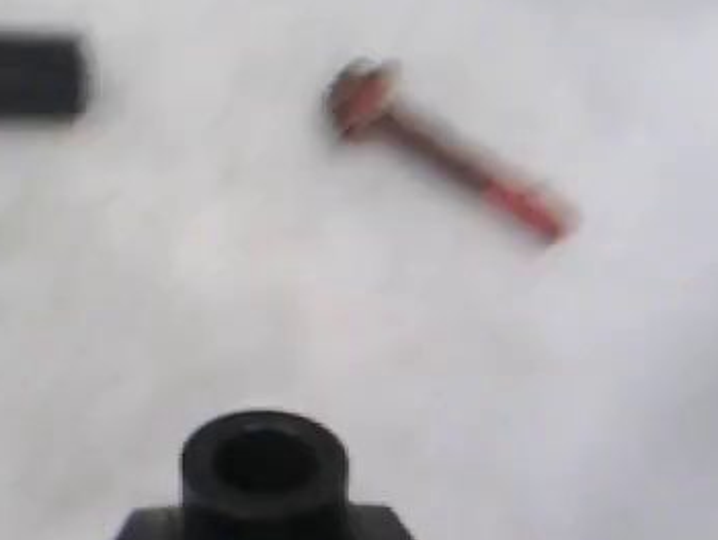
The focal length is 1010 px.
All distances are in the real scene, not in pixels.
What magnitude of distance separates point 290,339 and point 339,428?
28 millimetres

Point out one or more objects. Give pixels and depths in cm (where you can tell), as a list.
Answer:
- black sleeve (265, 489)
- loose sleeve (1, 74): 26.8 cm

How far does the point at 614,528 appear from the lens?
0.316m

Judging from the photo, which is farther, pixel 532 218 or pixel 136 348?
pixel 532 218

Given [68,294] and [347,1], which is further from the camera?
[347,1]

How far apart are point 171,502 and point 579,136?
0.206 m

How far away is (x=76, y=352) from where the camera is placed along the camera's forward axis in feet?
0.831

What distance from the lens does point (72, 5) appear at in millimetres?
290

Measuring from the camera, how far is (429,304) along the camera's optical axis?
31.5cm

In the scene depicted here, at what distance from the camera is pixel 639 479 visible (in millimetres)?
328

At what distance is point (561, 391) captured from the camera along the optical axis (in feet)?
1.074

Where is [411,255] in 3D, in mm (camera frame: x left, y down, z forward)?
(-16, -4, 319)

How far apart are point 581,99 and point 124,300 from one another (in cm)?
19.7

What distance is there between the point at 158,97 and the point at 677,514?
20.6 cm

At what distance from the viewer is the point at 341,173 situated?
31.8 centimetres

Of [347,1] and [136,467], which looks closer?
[136,467]

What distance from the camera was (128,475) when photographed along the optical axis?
24.8 cm

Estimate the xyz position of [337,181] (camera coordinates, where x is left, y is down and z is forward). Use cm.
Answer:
(0.7, -2.7, 31.5)
